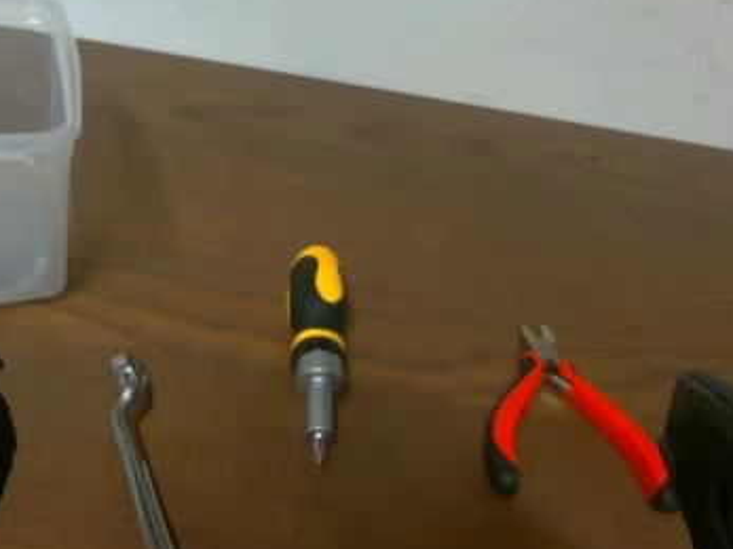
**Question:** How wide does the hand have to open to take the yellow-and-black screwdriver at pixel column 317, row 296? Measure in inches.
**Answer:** roughly 1.0 inches

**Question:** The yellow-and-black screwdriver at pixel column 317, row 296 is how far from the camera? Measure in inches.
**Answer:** Estimated at 12.9 inches.

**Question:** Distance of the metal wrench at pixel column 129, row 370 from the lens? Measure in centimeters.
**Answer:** Looks like 30.5 centimeters.

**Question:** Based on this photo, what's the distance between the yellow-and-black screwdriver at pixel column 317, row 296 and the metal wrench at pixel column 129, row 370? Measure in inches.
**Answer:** ~3.6 inches

